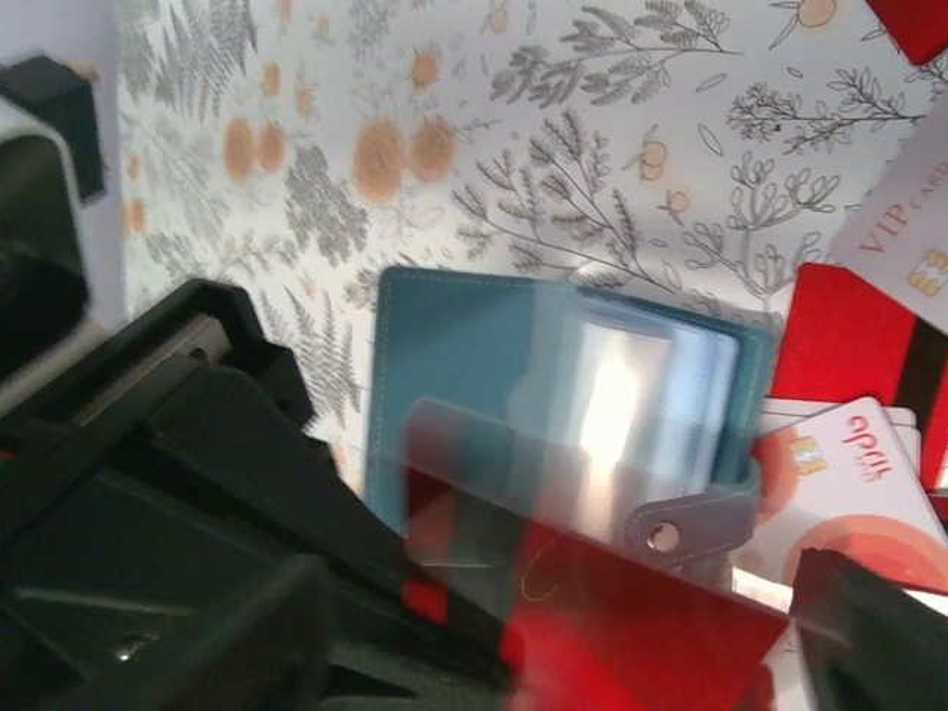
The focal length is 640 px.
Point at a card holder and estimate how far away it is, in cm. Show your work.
Position in the image: (482, 336)
Endpoints: (371, 391), (750, 441)
Size in pixels = √((750 - 371)² + (441 - 391)²) = 382 px
True size ≈ 13.3 cm
Distance = focal length · true size / size in pixels = 640 · 13.3 / 382 = 22.3 cm
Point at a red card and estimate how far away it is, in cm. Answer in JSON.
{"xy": [861, 348], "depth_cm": 19.2}
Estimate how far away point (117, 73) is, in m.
0.525
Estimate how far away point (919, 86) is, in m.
0.177
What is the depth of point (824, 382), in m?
0.199
